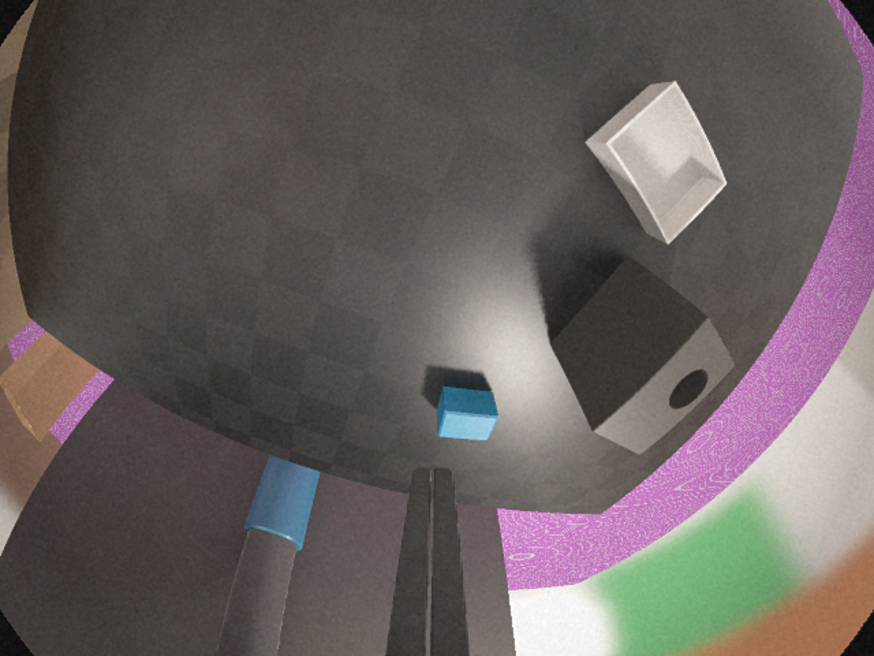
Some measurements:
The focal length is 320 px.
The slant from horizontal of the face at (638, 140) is 0°.
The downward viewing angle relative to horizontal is 58°.
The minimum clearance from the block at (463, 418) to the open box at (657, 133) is 147 millimetres.
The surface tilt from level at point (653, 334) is 90°.
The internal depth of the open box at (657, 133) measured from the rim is 21 millimetres.
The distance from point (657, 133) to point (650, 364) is 128 millimetres.
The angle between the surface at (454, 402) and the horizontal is 90°.
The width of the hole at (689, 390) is 27 millimetres.
